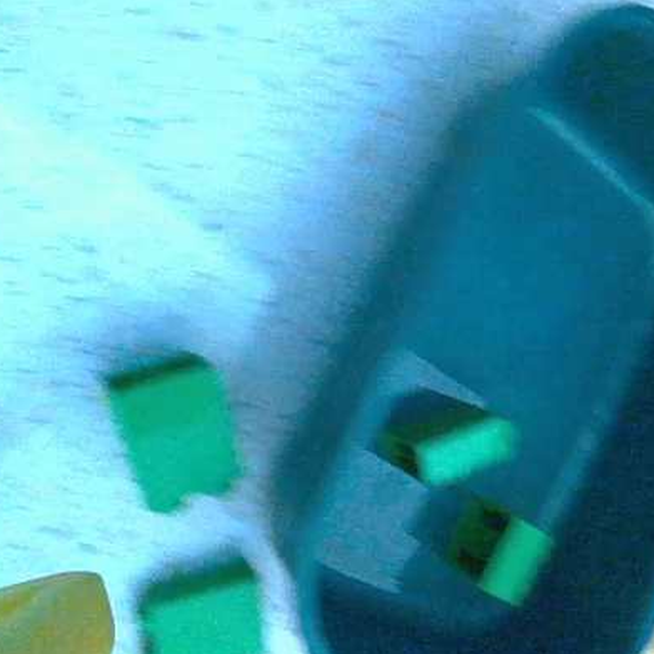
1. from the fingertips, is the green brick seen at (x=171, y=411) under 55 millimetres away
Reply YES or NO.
NO.
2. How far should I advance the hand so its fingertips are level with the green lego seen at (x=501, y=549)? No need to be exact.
The green lego seen at (x=501, y=549): 134 millimetres.
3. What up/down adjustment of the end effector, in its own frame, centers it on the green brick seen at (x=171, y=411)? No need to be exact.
Shift 27 millimetres down.
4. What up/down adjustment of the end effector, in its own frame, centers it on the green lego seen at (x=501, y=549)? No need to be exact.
It's 111 millimetres down in the gripper's frame.
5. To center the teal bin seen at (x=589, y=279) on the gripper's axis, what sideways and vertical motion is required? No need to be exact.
It's 91 millimetres to the right and 25 millimetres down.
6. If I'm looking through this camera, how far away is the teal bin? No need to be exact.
294 millimetres from the camera.
